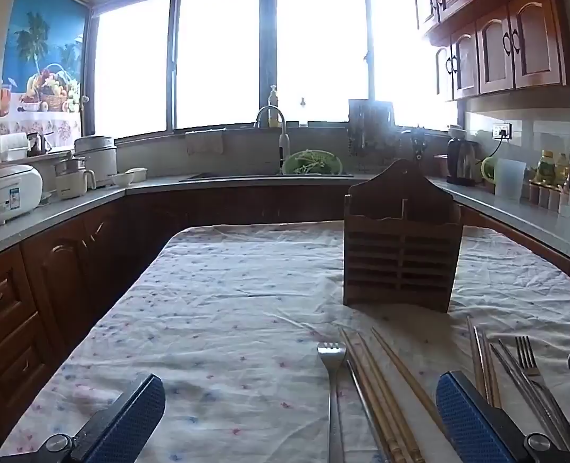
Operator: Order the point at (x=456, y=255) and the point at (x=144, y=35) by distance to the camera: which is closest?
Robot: the point at (x=456, y=255)
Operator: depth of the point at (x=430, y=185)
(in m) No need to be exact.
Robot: 0.4 m
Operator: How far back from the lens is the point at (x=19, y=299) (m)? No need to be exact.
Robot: 0.7 m
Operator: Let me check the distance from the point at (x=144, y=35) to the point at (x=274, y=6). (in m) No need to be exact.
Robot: 0.9 m
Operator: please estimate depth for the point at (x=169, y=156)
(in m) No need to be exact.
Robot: 2.0 m
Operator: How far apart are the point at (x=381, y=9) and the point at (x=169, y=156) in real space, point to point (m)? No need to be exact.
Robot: 1.8 m
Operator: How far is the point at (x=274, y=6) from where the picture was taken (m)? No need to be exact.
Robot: 1.9 m
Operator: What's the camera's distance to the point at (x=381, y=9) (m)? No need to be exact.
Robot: 1.8 m
